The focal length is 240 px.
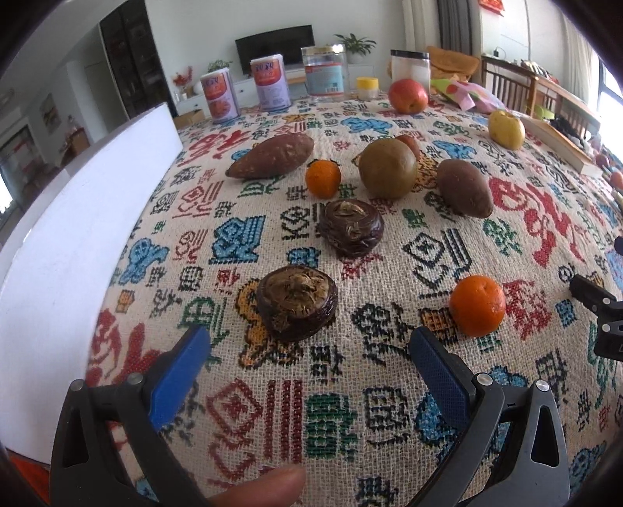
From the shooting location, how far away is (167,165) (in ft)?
1.022

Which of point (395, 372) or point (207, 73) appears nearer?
point (395, 372)

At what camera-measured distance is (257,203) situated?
20.9 cm

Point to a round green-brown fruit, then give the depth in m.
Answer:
(388, 169), 0.160 m

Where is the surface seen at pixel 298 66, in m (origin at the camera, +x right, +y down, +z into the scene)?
(-0.116, -2.163, 2.081)

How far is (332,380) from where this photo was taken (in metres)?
0.106

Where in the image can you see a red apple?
(408,96)

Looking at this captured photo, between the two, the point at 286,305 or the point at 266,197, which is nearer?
the point at 286,305

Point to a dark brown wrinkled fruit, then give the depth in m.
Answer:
(298, 302), 0.111 m

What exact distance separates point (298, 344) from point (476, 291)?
9.7 centimetres

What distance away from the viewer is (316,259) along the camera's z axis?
0.515ft

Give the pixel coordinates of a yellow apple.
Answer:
(506, 129)

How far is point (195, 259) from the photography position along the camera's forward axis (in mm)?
175

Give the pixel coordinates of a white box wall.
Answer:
(78, 242)

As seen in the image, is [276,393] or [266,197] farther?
[266,197]

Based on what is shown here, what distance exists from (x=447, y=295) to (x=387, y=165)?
99mm

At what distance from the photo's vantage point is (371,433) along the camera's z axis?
86 mm

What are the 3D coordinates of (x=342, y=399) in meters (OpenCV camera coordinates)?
(0.016, 0.066, 0.099)

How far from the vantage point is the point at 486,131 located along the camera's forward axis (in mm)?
279

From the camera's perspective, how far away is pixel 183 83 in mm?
2095

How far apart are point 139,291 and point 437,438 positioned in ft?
0.733

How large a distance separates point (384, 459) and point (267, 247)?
15.1 centimetres
